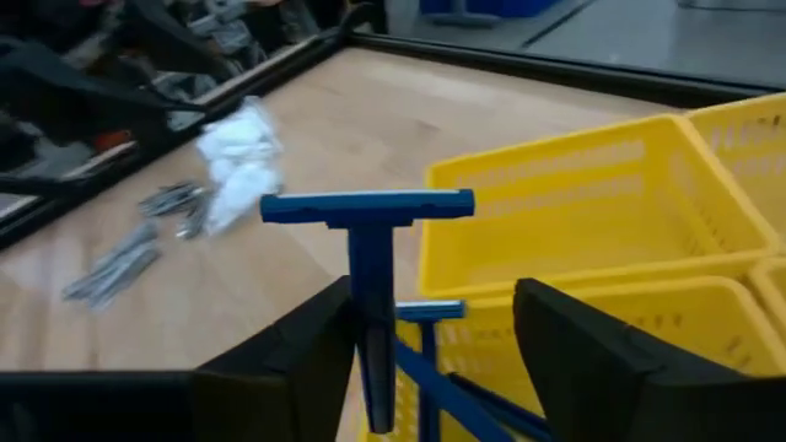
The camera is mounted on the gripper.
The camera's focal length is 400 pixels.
(1) vertical offset, wrist-cam image, gripper line to the blue T-shaped razor @ (364, 213)
Answer in a sentence.
Solution: According to the wrist camera, the blue T-shaped razor @ (364, 213) sits relative to the claw's center line at 1.1 inches up.
(2) Quick one: lateral offset from the jaws to the blue T-shaped razor @ (364, 213)? Answer in a sentence.
Solution: Compared with the fingertips, the blue T-shaped razor @ (364, 213) sits off to the side by 0.7 inches left.
(3) What's the straight-line gap from fingertip to the yellow compartmented bin @ (612, 204)? Answer in a sentence.
Solution: The distance from the fingertips to the yellow compartmented bin @ (612, 204) is 8.5 inches.
